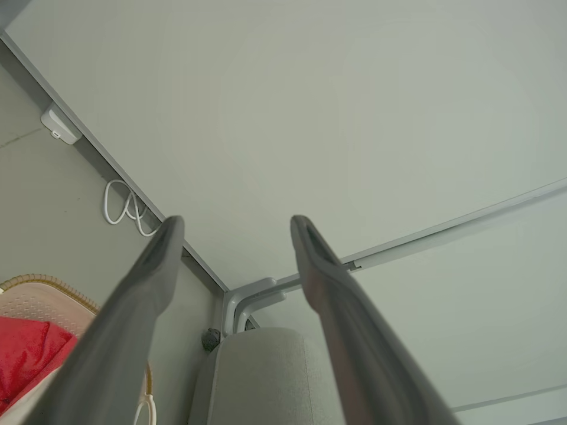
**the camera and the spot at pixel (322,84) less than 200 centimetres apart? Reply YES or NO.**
YES.

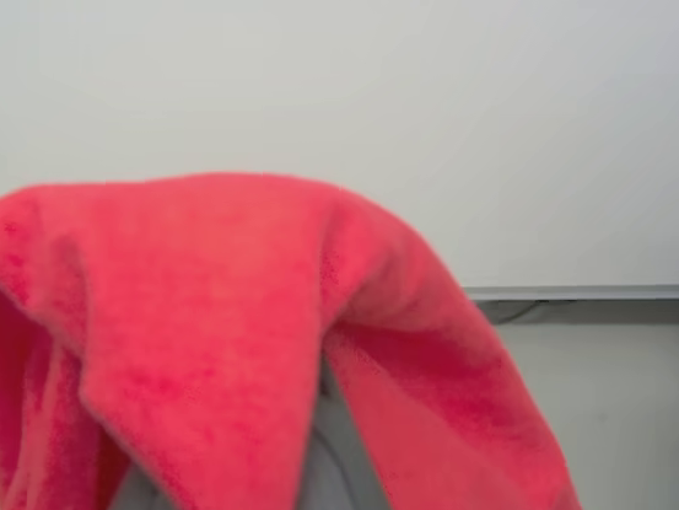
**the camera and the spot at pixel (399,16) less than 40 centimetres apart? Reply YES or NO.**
NO.

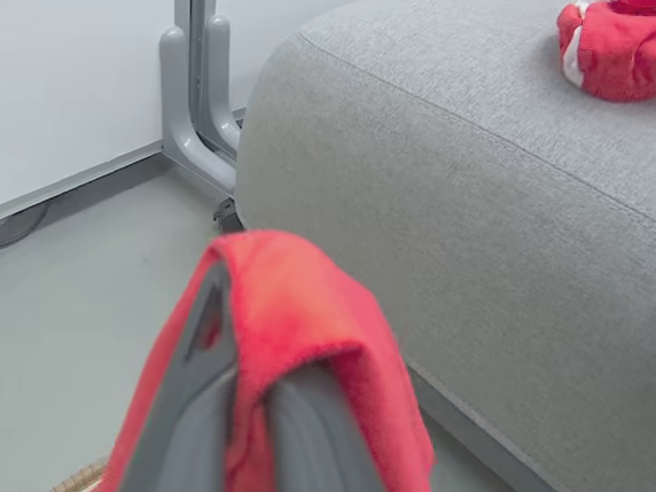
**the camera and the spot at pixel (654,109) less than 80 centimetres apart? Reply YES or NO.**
YES.

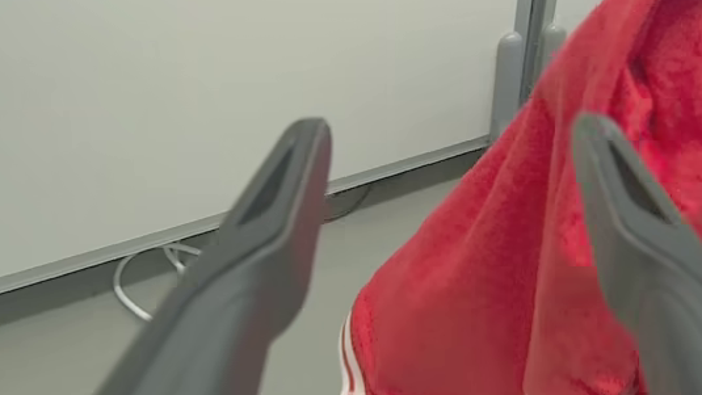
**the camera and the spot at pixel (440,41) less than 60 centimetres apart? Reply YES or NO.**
NO.

